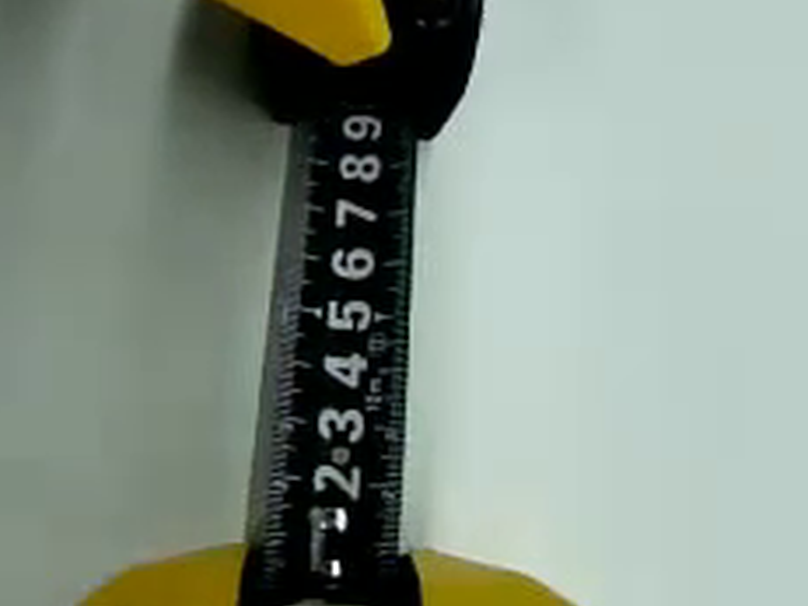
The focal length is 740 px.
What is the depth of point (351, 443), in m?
0.12
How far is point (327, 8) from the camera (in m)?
0.10
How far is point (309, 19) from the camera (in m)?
0.10
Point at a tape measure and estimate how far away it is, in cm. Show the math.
Pixel: (337, 369)
Edges: (268, 355), (407, 361)
Span in the image = √((407 − 268)² + (361 − 355)²) = 139 px
Real span ≈ 2.4 cm
Distance = focal length × real span / span in the image = 740 × 2.4 / 139 = 12.8 cm
